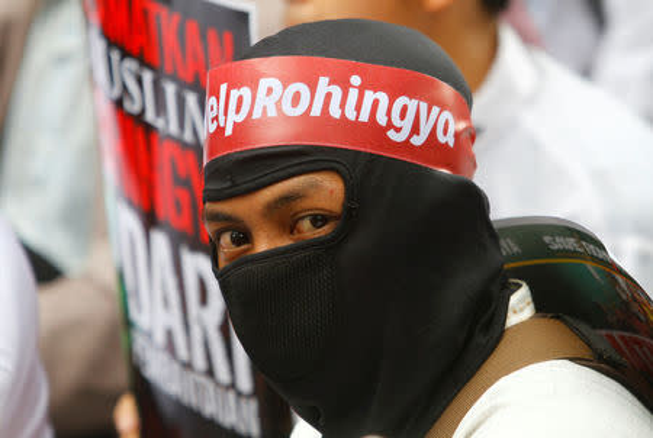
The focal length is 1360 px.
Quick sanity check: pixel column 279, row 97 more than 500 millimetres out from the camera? yes
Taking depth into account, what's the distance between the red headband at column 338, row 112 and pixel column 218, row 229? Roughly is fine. 126 millimetres
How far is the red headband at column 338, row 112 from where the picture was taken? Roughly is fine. 917 millimetres
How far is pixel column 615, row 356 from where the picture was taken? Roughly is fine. 908 millimetres
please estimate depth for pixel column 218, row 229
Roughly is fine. 964 millimetres
